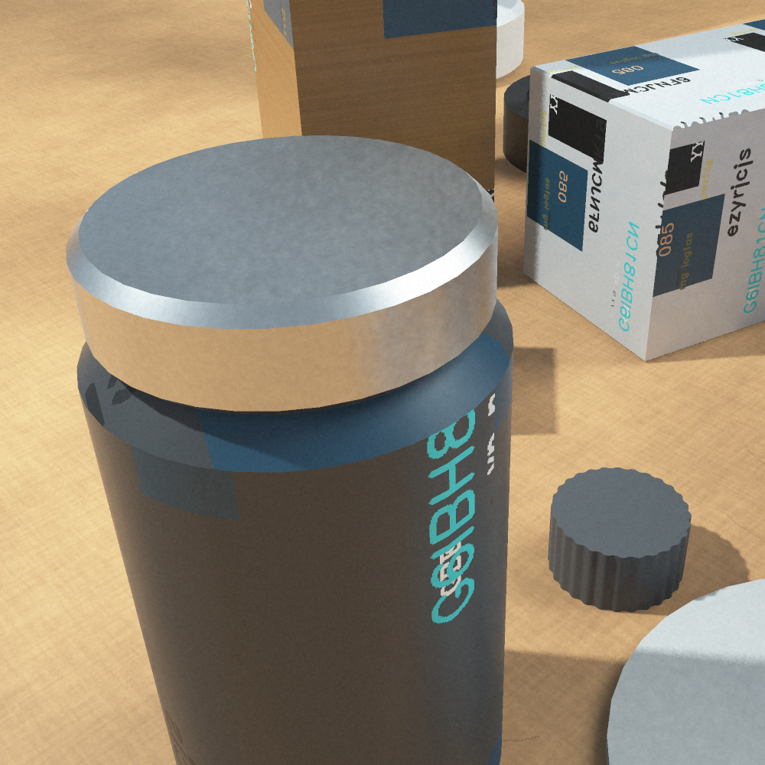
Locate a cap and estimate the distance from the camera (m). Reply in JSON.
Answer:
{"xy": [618, 538], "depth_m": 0.218}

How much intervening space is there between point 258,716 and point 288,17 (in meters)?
0.214

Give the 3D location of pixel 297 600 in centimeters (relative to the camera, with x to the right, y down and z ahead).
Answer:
(-1.1, 2.8, 12.8)

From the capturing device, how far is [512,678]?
20.9cm

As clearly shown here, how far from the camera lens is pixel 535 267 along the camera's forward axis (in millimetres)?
347

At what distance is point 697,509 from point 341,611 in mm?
146

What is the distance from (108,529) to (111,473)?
129 mm

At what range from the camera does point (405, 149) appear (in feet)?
0.478

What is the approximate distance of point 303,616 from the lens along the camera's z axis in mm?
130

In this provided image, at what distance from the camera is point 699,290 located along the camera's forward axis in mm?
300

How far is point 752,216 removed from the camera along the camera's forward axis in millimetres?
295

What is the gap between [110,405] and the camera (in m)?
0.126

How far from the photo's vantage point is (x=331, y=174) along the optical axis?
0.139m

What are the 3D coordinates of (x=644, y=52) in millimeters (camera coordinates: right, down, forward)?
(84, -106, 322)

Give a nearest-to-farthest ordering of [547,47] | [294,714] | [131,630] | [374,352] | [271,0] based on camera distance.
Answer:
[374,352] → [294,714] → [131,630] → [271,0] → [547,47]

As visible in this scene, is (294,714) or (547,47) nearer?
(294,714)

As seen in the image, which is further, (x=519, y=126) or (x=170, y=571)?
(x=519, y=126)

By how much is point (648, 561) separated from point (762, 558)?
38 millimetres
